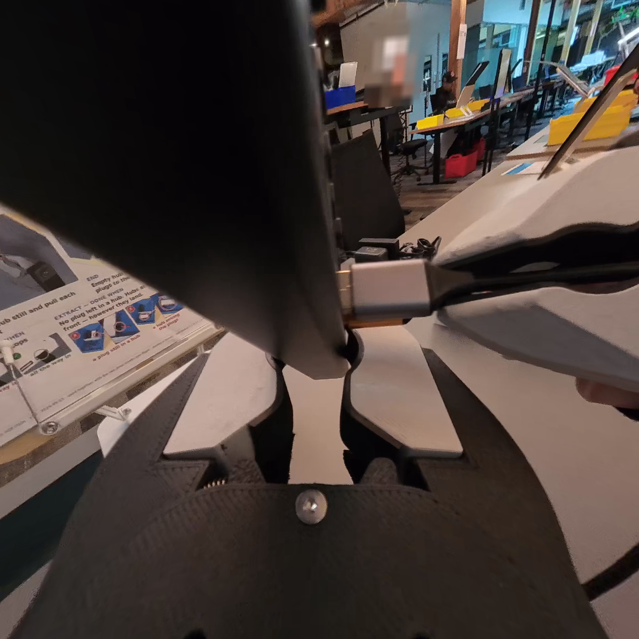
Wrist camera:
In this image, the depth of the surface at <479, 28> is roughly 457.3 cm.
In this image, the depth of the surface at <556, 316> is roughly 6.2 cm.
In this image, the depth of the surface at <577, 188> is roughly 6.8 cm.
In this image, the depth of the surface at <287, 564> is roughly 4.3 cm.
